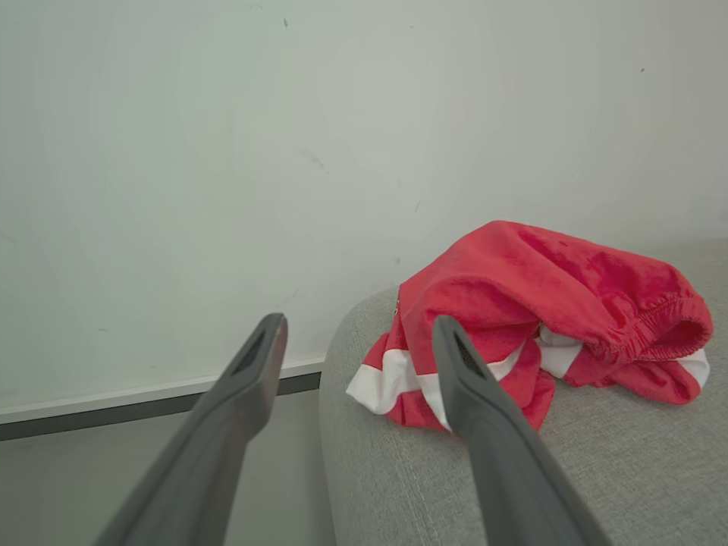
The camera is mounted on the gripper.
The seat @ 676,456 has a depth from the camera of 17.7 cm.
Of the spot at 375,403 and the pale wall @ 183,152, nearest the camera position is the spot at 375,403.
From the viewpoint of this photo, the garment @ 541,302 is 20.0 cm away.
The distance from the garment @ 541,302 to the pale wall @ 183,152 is 46.8 cm.
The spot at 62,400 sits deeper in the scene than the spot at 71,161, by 12.8 cm.
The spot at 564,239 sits 25.1 cm from the camera.
